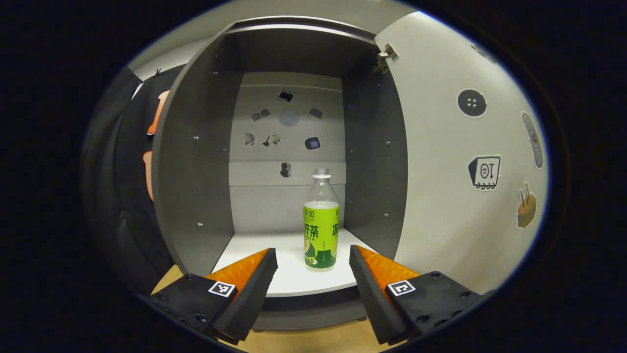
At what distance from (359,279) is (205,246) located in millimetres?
271

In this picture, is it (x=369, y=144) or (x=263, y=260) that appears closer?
(x=263, y=260)

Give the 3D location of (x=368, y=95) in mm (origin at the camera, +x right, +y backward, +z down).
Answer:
(142, -332, -237)

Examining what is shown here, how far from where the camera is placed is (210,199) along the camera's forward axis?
277 mm

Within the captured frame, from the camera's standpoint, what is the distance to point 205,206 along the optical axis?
9.90 inches

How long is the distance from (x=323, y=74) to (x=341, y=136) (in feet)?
0.947

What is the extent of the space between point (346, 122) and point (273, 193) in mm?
341

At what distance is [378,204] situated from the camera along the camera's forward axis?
0.316m

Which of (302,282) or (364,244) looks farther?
(364,244)

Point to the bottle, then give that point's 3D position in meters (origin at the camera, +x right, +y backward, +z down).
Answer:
(321, 225), at (0.013, -0.241, 0.089)

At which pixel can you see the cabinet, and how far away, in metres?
[196,162], 0.220 metres

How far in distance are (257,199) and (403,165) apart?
0.384m

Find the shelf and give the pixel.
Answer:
(294, 274)

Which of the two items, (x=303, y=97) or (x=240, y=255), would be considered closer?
(x=240, y=255)

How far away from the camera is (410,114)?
0.679 feet

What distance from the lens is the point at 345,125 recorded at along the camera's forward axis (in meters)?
0.479

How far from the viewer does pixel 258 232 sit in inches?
16.93

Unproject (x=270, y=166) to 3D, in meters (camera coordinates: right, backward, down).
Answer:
(-0.123, -0.437, -0.035)

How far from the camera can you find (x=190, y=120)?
7.11 inches

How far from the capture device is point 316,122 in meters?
0.472
